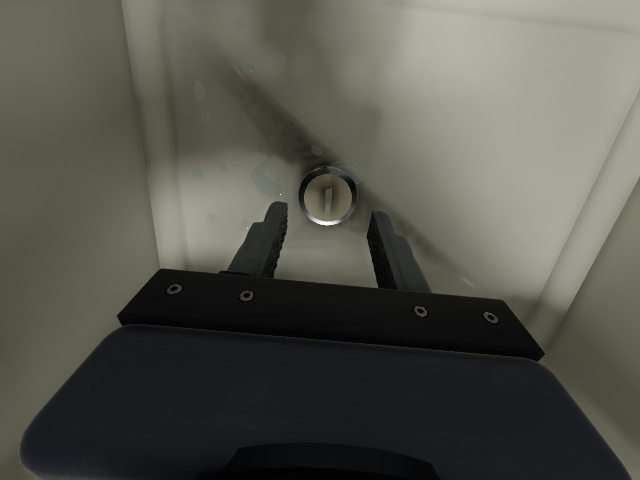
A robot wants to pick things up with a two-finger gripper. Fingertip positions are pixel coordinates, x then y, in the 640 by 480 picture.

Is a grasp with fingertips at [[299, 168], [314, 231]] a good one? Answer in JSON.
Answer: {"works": false, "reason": "slips"}

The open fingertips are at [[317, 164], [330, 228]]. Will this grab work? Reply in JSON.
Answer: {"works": true}

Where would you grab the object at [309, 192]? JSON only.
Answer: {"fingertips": [[293, 199], [361, 194]]}

